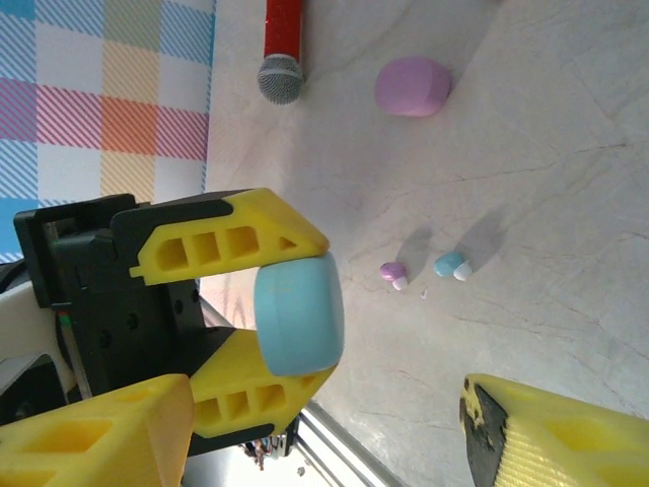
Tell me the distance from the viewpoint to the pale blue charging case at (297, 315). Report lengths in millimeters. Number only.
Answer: 130
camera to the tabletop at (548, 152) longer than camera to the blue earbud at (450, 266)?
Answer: no
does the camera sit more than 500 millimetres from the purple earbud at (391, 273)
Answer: no
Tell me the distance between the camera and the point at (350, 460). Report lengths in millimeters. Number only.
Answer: 391
